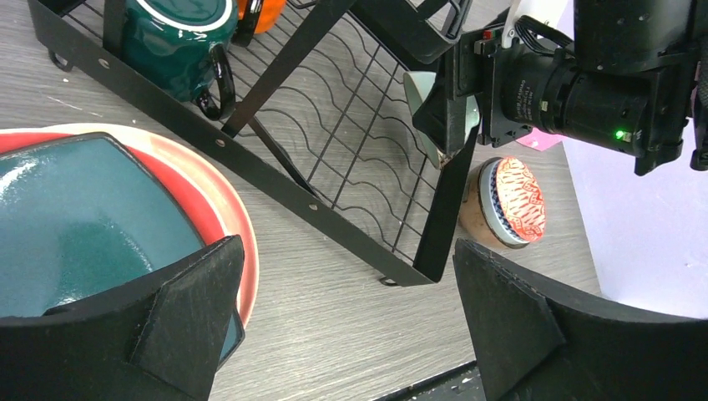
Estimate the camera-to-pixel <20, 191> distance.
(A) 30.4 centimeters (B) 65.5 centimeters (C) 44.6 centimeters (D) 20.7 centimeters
(D)
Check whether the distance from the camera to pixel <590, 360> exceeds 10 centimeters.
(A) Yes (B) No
(B)
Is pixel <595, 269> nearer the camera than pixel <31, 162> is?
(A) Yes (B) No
(B)
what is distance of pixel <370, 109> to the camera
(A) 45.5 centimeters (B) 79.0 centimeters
(A)
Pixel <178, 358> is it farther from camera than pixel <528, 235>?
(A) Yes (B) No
(B)
